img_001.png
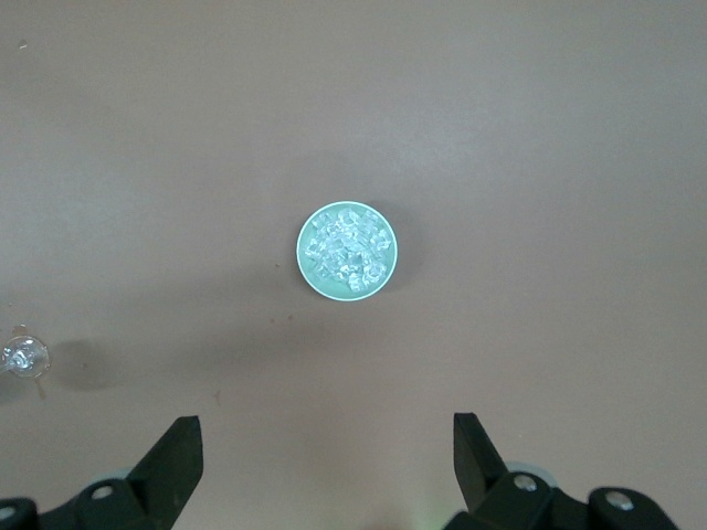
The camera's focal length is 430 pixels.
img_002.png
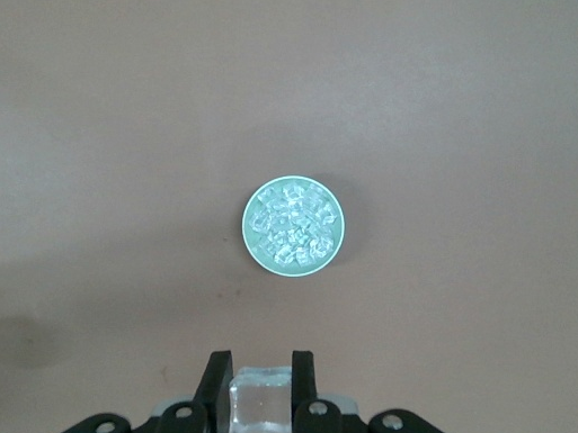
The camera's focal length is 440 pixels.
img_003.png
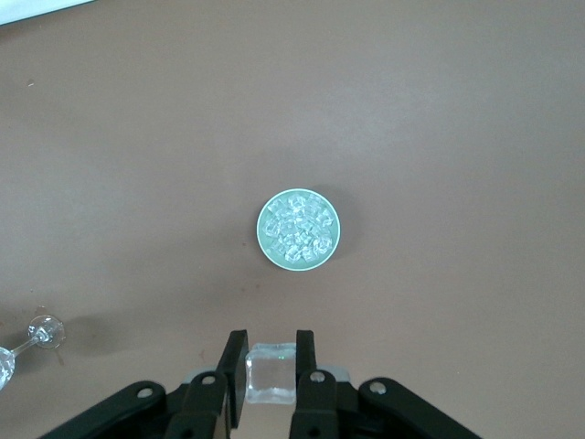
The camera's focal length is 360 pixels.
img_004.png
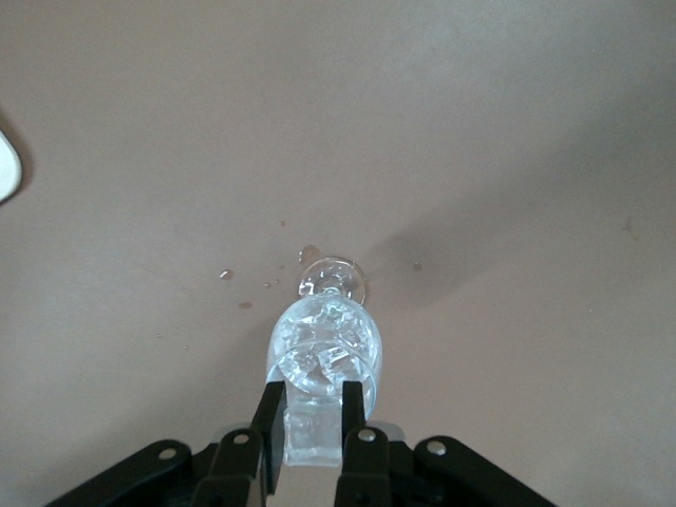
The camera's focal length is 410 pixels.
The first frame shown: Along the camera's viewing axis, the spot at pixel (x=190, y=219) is 0.62 meters out.
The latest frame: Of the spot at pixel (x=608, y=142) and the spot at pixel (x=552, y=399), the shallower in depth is the spot at pixel (x=608, y=142).
